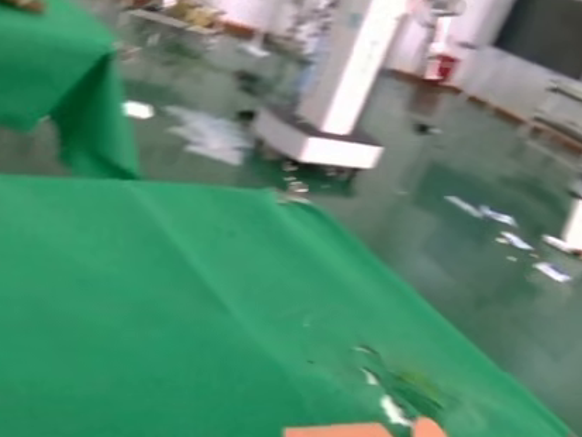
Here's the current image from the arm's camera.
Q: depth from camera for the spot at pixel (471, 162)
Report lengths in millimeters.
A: 4720 mm.
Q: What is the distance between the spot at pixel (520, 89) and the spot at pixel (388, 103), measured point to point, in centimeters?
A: 165.8 cm.
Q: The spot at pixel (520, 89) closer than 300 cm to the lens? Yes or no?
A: No.
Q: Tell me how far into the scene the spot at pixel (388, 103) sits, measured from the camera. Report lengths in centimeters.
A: 560.1 cm.
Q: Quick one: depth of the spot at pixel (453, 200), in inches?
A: 147.2 in.
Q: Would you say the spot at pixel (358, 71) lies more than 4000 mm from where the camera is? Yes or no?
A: No.
